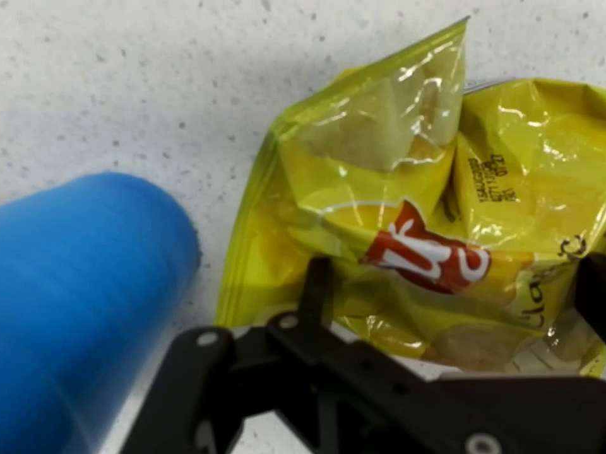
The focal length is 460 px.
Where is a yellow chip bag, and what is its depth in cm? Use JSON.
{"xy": [455, 190], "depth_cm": 13.5}
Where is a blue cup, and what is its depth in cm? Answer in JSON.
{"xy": [79, 256], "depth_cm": 12.3}
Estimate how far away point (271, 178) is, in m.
0.14
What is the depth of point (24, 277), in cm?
10.6
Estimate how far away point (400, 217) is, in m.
0.13
